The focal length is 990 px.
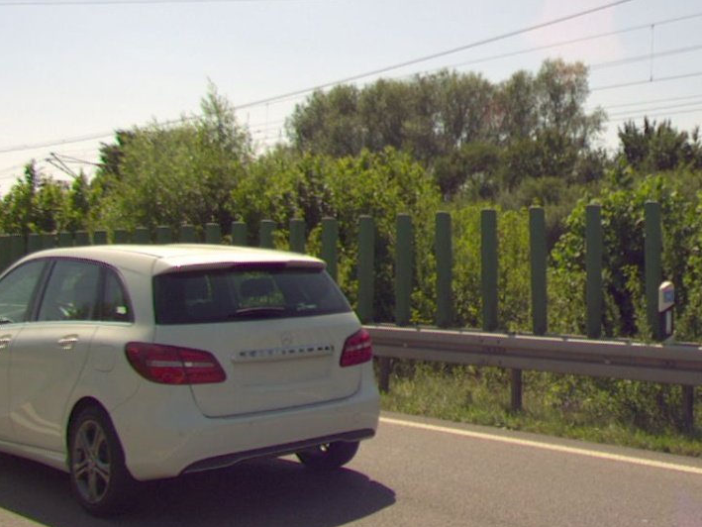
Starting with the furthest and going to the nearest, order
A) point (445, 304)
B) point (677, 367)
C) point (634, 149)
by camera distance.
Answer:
point (634, 149), point (677, 367), point (445, 304)

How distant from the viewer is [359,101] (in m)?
78.1

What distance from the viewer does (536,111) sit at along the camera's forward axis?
6813 centimetres

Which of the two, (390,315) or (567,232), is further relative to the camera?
(567,232)

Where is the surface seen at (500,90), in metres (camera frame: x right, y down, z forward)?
(10.49, -11.70, 67.80)

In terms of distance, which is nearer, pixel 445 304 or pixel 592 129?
pixel 445 304

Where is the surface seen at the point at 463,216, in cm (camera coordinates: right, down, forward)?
(199, -79, 1712)

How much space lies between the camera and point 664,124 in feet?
161

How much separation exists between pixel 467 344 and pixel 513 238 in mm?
10321

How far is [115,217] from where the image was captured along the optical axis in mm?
22990

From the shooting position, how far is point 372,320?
16.0 feet

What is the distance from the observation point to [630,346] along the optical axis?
316 inches

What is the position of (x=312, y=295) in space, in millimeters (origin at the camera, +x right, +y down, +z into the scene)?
(-168, 149, 4933)

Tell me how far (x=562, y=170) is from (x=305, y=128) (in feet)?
108

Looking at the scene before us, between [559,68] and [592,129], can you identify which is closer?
[559,68]

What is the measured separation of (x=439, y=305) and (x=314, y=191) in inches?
474

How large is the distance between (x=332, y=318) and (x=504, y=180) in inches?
1936

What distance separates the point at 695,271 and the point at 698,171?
35.8 metres

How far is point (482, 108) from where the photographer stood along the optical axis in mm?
70471

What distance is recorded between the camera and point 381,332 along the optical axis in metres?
4.86

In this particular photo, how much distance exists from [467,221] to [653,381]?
850 cm

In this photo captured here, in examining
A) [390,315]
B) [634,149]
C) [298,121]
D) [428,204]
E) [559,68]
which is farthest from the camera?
[298,121]

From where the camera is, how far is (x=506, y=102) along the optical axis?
220ft
